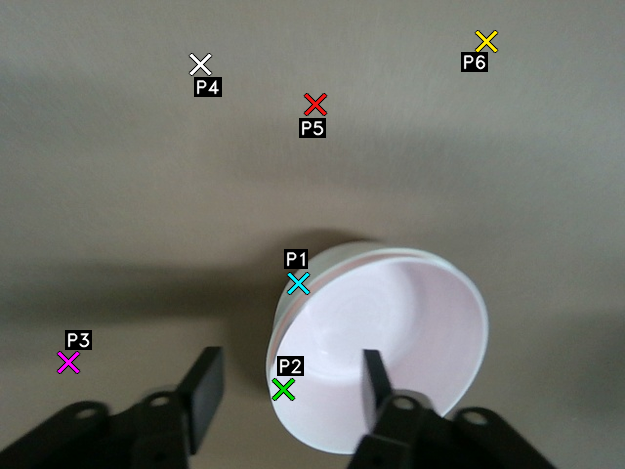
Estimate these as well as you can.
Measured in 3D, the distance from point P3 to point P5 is 19cm.
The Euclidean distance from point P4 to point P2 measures 16cm.
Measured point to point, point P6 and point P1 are 16cm apart.
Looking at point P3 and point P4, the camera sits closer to point P4.
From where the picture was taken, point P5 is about 19cm away.
